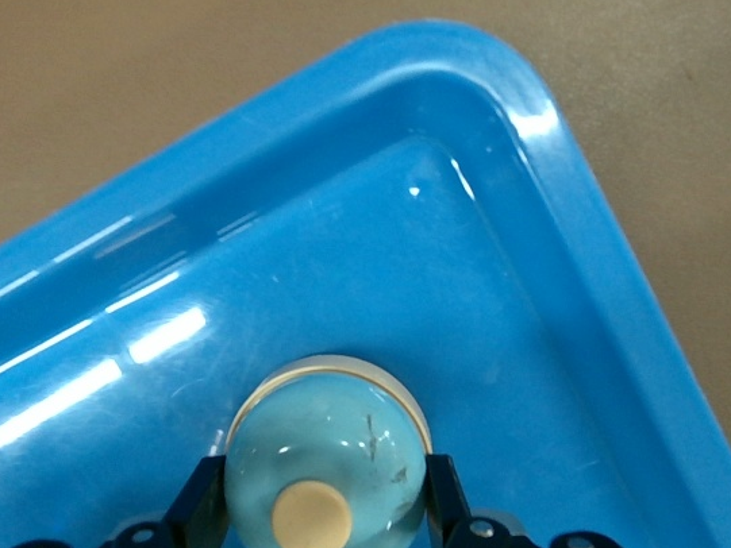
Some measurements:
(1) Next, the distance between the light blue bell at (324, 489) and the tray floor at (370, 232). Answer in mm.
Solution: approximately 78 mm
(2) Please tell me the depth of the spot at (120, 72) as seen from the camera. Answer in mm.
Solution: approximately 174 mm
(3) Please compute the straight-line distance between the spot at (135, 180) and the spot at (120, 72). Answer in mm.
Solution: approximately 60 mm
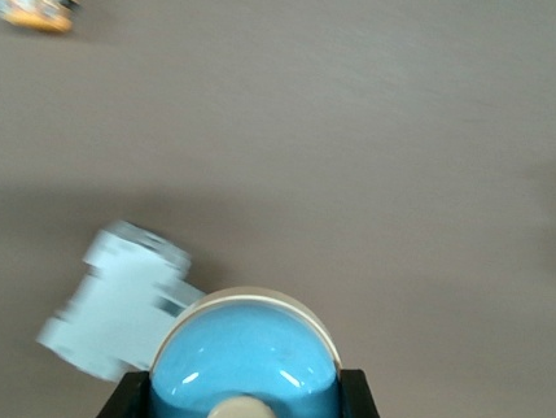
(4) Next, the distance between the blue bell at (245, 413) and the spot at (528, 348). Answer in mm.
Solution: approximately 257 mm
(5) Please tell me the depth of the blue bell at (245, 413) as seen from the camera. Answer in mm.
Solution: approximately 134 mm
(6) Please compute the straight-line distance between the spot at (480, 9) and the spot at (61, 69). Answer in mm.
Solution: approximately 241 mm
